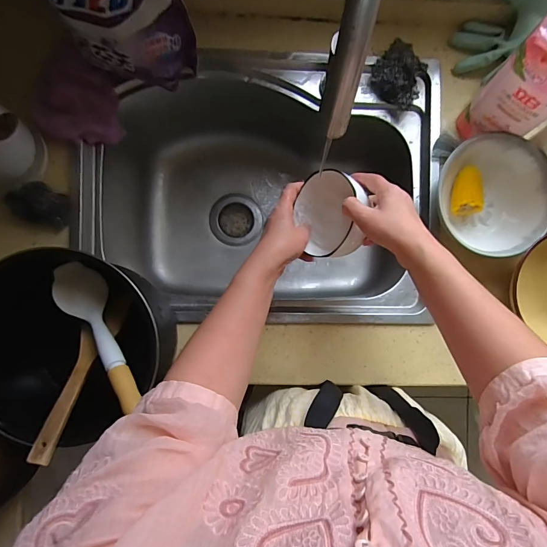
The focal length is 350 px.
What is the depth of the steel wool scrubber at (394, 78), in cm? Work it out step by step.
Edge pixels: (412, 46), (376, 96)
Actual size ≈ 9.8 cm
Size in pixels = √((412 − 376)² + (96 − 46)²) = 62 px
Distance = focal length × actual size / size in pixels = 350 × 9.8 / 62 = 55.3 cm
